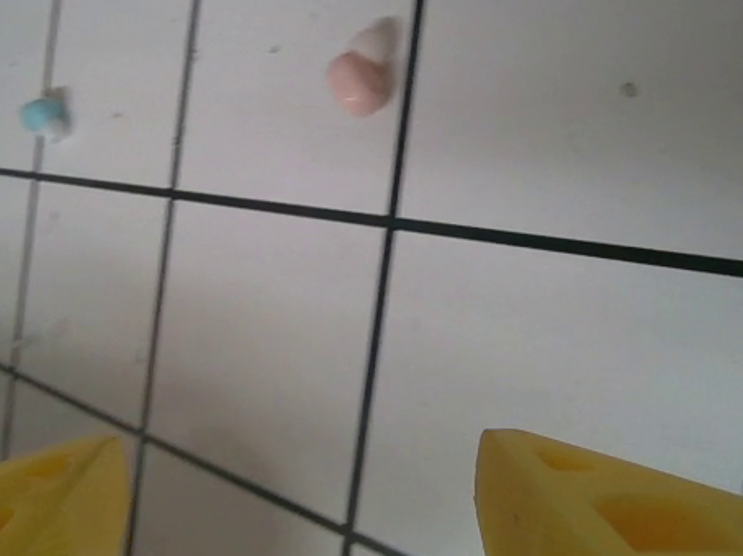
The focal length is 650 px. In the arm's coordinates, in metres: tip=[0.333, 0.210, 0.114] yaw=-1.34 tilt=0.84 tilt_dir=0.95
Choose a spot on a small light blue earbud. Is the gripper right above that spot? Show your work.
Small light blue earbud: at (46, 118)
Spot straight below the gripper: (525, 390)
Offset right in the picture ≈ -0.208 m
Offset up in the picture ≈ 0.116 m
Picture right, in the arm's axes = (cos(yaw), sin(yaw)) = (cos(-1.34), sin(-1.34)) = (0.229, -0.973)
Picture up, in the arm's axes = (-sin(yaw), cos(yaw)) = (0.973, 0.229)
Move = offset right * picture right + offset up * picture up = -0.208 * (0.229, -0.973) + 0.116 * (0.973, 0.229) = (0.065, 0.229) m
Goal = tip + move = (0.333, 0.210) + (0.065, 0.229) = (0.398, 0.439) m
Length of the move = sqrt(0.065^2 + 0.229^2) = 0.238 m
Lined up (within 0.02 m)? 0.238 >= 0.02, so no
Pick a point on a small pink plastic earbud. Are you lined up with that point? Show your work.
Small pink plastic earbud: at (362, 77)
Spot straight below the gripper: (525, 390)
Offset right in the picture ≈ -0.037 m
Offset up in the picture ≈ 0.094 m
Picture right, in the arm's axes = (cos(yaw), sin(yaw)) = (cos(-1.34), sin(-1.34)) = (0.229, -0.973)
Picture up, in the arm's axes = (-sin(yaw), cos(yaw)) = (0.973, 0.229)
Move = offset right * picture right + offset up * picture up = -0.037 * (0.229, -0.973) + 0.094 * (0.973, 0.229) = (0.083, 0.058) m
Goal = tip + move = (0.333, 0.210) + (0.083, 0.058) = (0.416, 0.268) m
Length of the move = sqrt(0.083^2 + 0.058^2) = 0.101 m
Lined up (within 0.02 m)? 0.101 >= 0.02, so no
